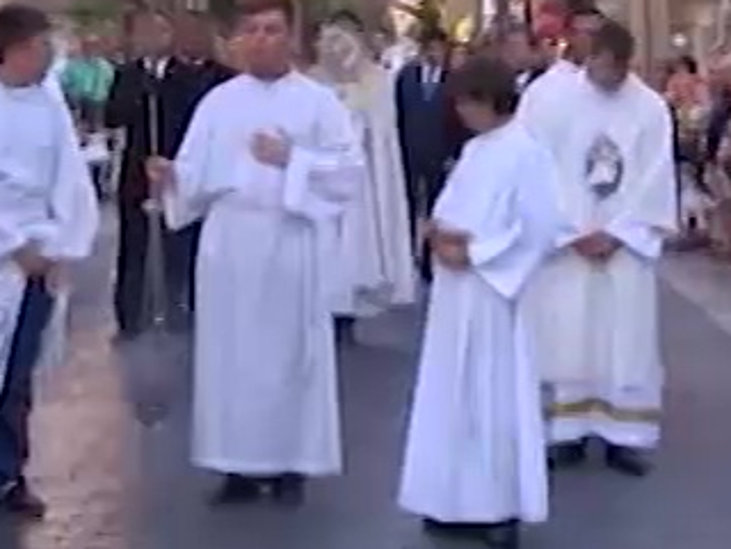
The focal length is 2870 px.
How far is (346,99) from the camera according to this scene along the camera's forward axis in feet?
58.1

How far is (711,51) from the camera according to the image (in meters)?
33.8

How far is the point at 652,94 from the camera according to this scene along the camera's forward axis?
11997 millimetres

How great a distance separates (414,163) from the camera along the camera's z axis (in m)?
19.0

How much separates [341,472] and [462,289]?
1.63 m

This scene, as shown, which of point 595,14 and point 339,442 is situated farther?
point 595,14

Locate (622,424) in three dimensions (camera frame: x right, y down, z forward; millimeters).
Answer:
(1030, 601, 11629)

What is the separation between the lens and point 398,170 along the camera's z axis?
61.0ft

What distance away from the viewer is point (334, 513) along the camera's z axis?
10391 millimetres

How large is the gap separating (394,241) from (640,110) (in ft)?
20.0

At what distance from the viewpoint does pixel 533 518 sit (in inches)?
381

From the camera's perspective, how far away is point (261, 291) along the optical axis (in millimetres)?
10574

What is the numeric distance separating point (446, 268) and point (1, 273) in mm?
1571

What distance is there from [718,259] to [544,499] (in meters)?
13.6

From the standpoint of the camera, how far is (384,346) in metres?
16.5

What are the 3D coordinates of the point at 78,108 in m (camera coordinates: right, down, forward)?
(-2.46, -1.42, 24.59)

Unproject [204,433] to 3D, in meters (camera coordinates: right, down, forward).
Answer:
(-0.59, 0.58, 10.52)

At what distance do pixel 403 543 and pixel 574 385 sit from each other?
2018mm

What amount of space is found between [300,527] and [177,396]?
3.63m
